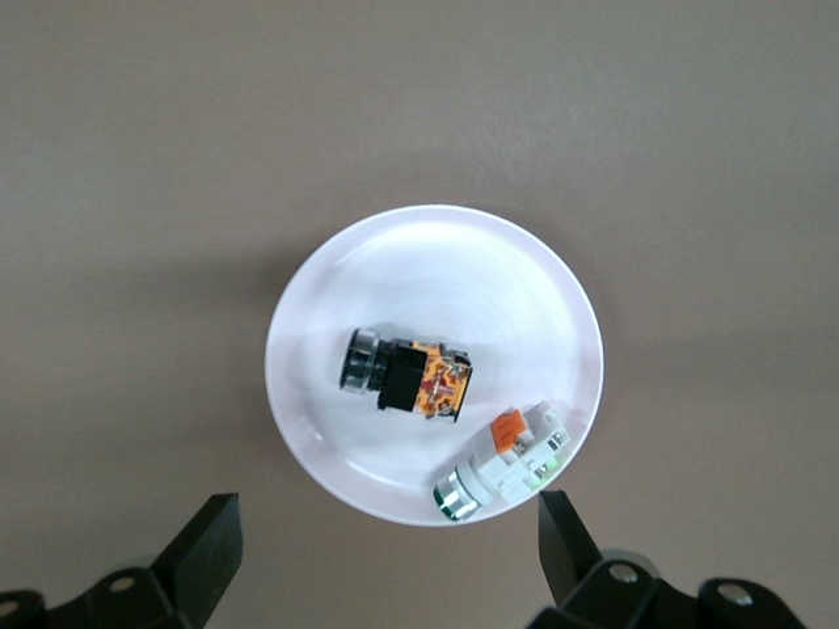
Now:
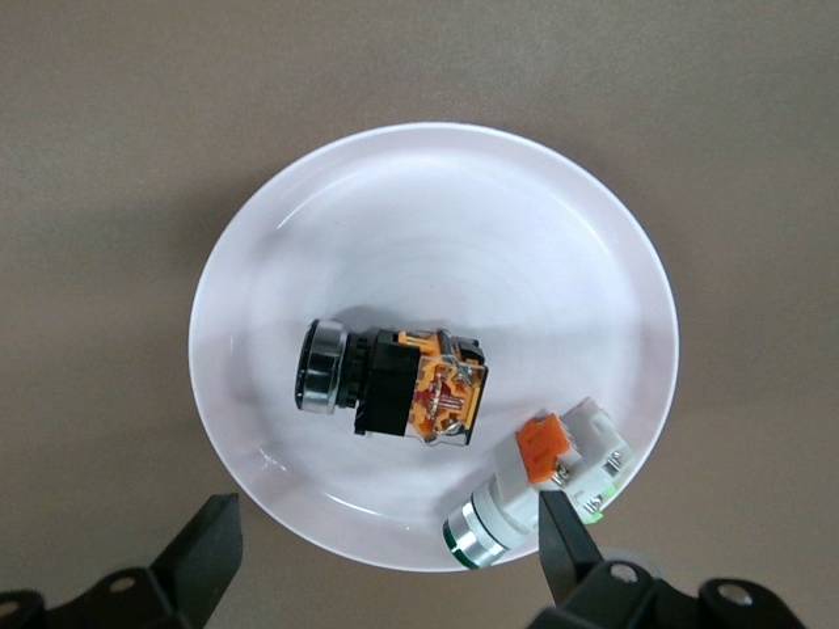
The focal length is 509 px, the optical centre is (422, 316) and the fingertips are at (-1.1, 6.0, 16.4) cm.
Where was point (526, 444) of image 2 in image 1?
[497, 430]
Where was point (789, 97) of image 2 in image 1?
[680, 205]
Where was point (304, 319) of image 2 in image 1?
[349, 328]
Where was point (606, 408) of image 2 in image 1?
[555, 408]
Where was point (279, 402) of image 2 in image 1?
[326, 386]
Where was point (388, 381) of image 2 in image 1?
[403, 373]
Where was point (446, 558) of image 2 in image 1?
[435, 515]
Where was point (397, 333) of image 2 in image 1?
[412, 342]
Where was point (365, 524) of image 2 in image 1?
[376, 487]
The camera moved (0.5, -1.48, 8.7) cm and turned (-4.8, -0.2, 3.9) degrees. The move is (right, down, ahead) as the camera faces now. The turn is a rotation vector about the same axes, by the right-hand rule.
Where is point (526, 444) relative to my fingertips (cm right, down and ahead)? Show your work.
Same point in image 1: (497, 430)
Lens distortion: small
Corrected for the turn = (497, 430) rotated by (4.8, 0.2, -3.9) degrees = (504, 381)
Parallax in y = 381 - 444 = -63 px
Pixels from centre = 381 - 316 = 65 px
Depth = (focal length * move down - pixels from centre * move ahead) / parallax = (509 * (-1.48) - 65 * 8.7) / (-63) = (-753.32 - 565.5) / (-63) = -1318.82 / (-63) = 20.9 cm
Right of the camera = (x - centre x) * depth / focal length = (526 - 422) * 20.9 / 509 = 4.3 cm
Down from the camera = (y - centre y) * depth / focal length = (444 - 316) * 20.9 / 509 = 5.3 cm
Offset = (right, down, depth) - fingertips = (4.3, 5.3, 20.9) - (-1.1, 6.0, 16.4) = (5.4, -0.7, 4.5) cm
Between the fingers? no
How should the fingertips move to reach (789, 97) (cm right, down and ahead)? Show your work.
Same point in image 1: (680, 205)
Lens distortion: small
Corrected for the turn = (680, 205) rotated by (4.8, 0.2, -3.9) degrees = (679, 141)
Parallax in x = 679 - 789 = -110 px
Pixels from centre = 679 - 422 = 257 px
Depth = (focal length * move right - pixels from centre * move ahead) / parallax = (509 * 0.5 - 257 * 8.7) / (-110) = (254.5 - 2235.9) / (-110) = -1981.4 / (-110) = 18.0 cm
Right of the camera: about 13.1 cm
Down from the camera: about -7.9 cm
Offset = (right, down, depth) - fingertips = (13.1, -7.9, 18.0) - (-1.1, 6.0, 16.4) = (14.2, -13.9, 1.6) cm
Between the fingers? no
